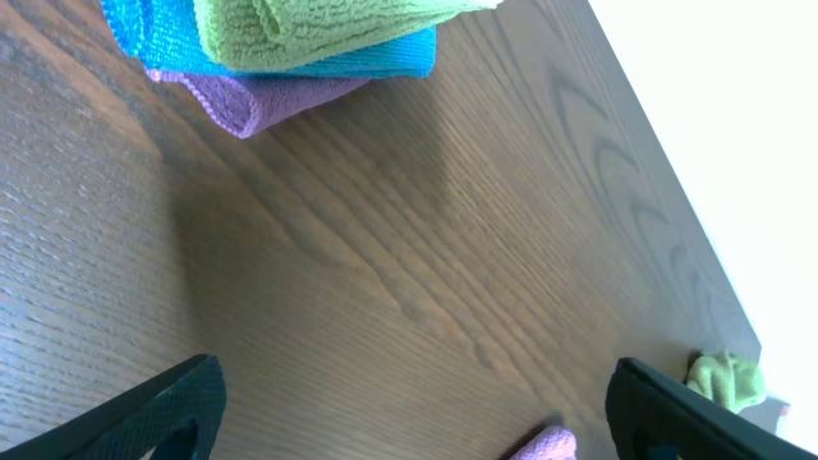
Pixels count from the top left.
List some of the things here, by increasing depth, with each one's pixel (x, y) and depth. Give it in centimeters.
- green towel: [238, 35]; 13.1 cm
- blue towel: [162, 33]; 13.2 cm
- purple towel: [244, 106]; 18.4 cm
- green towel: [733, 382]; 56.5 cm

